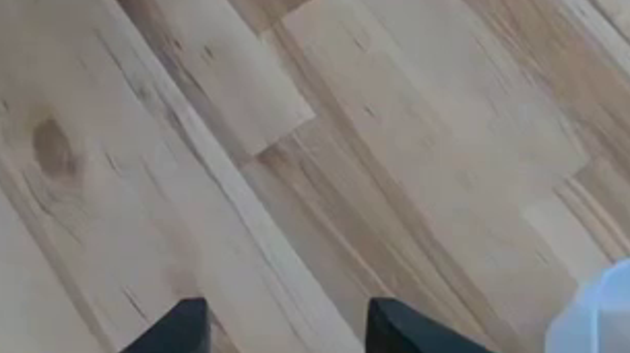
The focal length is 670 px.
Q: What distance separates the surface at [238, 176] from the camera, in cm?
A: Approximately 30.2 cm
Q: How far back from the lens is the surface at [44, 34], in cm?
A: Approximately 32.3 cm
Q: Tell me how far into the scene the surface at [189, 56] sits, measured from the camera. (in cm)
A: Approximately 31.9 cm
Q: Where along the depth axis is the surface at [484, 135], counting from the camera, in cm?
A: Approximately 30.8 cm
